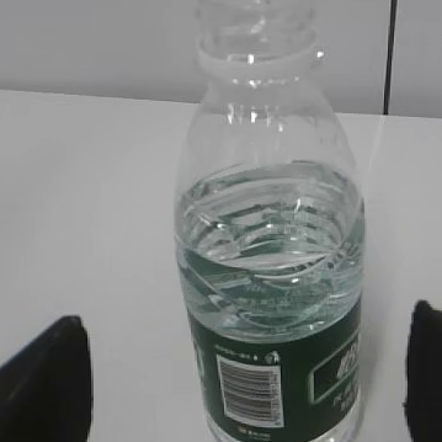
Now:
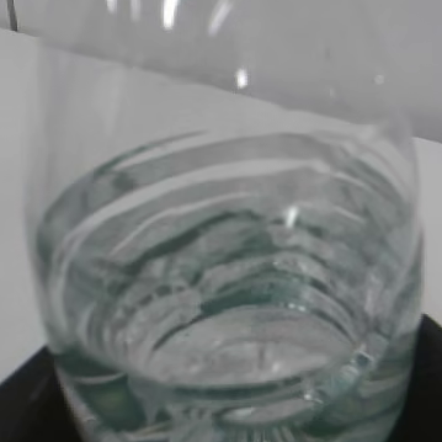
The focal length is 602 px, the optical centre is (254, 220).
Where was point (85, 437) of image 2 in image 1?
on the gripper
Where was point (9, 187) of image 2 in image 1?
out of view
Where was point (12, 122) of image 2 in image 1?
out of view
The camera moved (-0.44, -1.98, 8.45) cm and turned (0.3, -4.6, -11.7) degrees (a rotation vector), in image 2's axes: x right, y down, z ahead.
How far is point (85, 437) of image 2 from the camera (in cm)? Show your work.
Match in image 1: it moves with the camera, so can't triangulate
Depth by eye: about 10.4 cm
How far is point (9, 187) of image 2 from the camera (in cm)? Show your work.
Match in image 1: out of view, so can't triangulate
Depth by eye: about 32.6 cm
